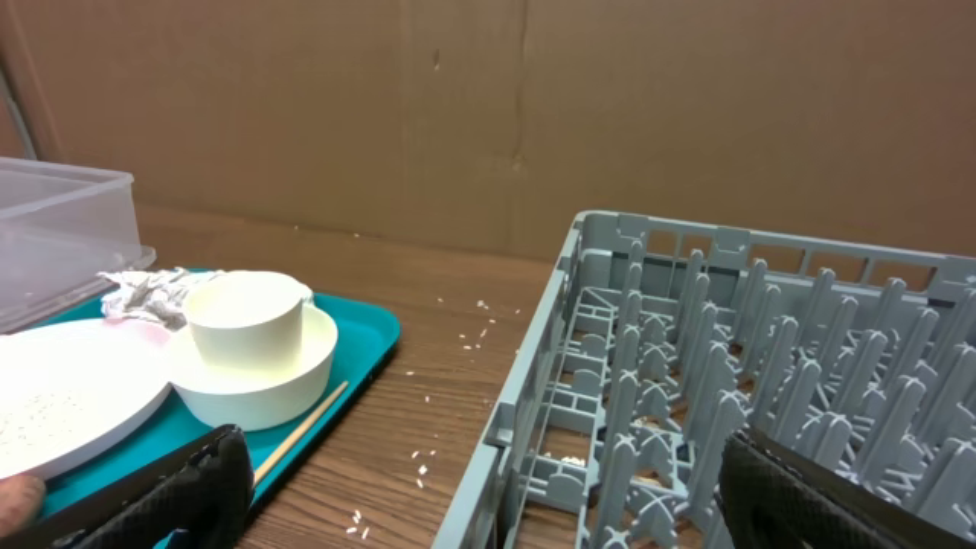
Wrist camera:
For someone facing the lens head-on, which arm, left or right, could reach the white plate at (x=83, y=372) without crossing their body? -> Right
If the white plate at (x=83, y=372) were pushed directly away from the centre of the photo, which way would it move in the image, left or right? -> Left
